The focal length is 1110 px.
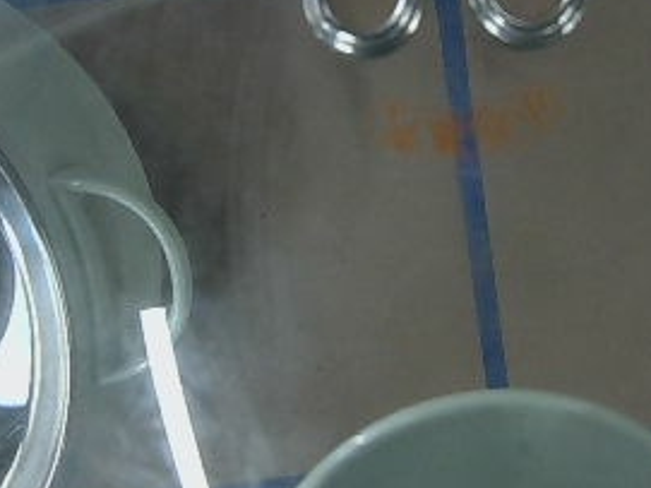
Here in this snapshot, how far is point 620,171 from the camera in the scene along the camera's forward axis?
41.5cm

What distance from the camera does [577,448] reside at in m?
0.151

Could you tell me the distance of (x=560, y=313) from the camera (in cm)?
47.4

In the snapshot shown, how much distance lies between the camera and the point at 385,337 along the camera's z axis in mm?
453

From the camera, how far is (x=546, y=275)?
0.459 m

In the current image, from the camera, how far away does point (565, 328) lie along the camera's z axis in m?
0.478

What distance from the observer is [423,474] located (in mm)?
152

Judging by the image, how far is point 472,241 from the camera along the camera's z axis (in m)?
0.447
